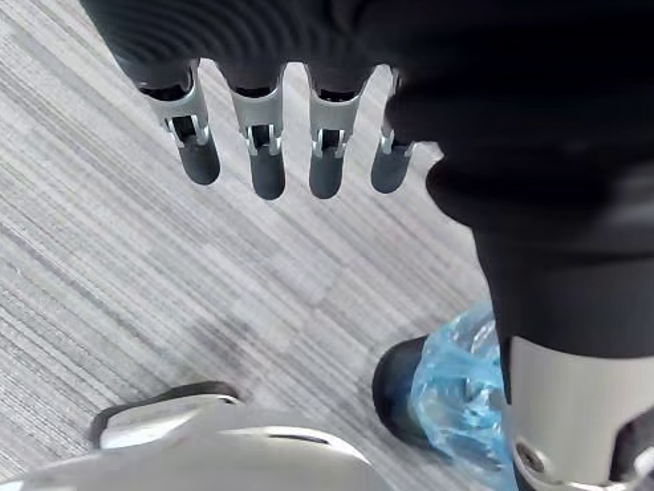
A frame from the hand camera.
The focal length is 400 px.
Of the point at [90, 490] and the point at [297, 57], the camera is farther from the point at [90, 490].
From the viewpoint of this photo, the point at [214, 45] is 0.072 m away.
Seen from the camera, the point at [592, 490] lies at a depth of 0.100 m.
When the point at [319, 352] and the point at [516, 369] are compared by camera distance, the farther is the point at [319, 352].
The point at [350, 426] appears at a camera distance of 0.649 m.
